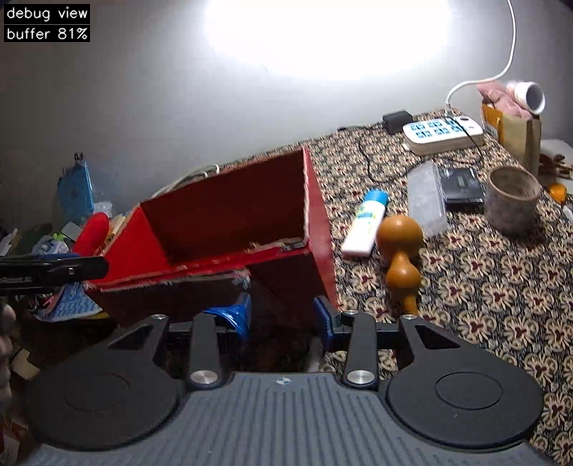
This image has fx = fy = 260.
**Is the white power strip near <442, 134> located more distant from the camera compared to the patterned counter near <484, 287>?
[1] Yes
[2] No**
1

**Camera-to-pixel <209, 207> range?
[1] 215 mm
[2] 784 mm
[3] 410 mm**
3

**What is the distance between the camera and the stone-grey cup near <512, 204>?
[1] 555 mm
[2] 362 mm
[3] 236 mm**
3

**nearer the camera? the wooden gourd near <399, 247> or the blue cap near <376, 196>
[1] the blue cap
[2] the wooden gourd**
2

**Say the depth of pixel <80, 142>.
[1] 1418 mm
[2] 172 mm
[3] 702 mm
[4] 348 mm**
3

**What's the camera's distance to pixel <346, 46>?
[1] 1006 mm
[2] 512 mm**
2

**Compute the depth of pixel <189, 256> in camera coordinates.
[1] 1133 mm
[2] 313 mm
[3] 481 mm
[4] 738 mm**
3

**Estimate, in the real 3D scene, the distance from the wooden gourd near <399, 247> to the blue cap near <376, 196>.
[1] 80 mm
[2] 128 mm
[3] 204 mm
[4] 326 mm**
2

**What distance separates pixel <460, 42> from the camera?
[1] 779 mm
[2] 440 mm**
2

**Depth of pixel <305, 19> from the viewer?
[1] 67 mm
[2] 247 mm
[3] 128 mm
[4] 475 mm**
4

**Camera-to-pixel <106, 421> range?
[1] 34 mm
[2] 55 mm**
1

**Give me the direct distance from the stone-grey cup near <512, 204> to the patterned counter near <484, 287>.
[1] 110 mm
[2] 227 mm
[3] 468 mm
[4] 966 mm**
1

